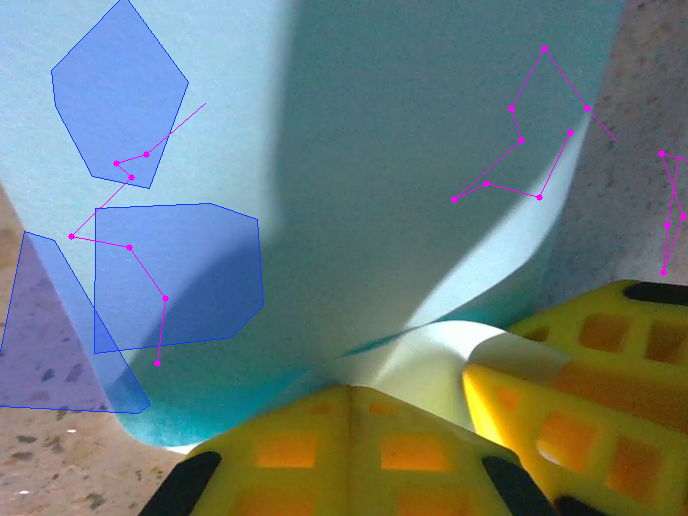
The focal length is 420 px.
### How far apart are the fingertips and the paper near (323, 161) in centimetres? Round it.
That's about 6 cm.

